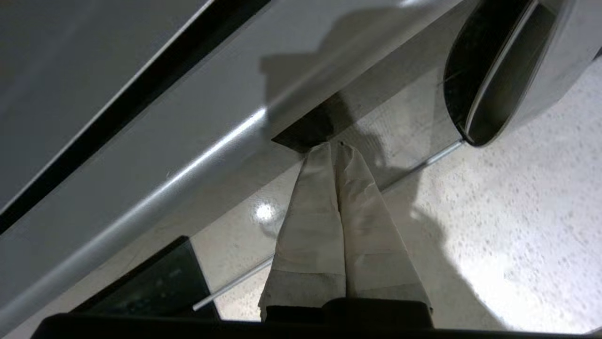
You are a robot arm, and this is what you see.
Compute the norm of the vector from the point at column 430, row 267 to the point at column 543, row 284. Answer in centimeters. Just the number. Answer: 9.4
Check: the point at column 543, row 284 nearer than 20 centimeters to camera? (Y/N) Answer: N
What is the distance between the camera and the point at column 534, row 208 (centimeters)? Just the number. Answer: 27.7
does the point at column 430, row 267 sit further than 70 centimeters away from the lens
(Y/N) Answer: N
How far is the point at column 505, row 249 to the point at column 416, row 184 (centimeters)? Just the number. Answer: 10.0
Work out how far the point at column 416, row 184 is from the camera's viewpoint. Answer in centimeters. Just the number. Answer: 31.8
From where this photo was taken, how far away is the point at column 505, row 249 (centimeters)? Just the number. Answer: 27.9
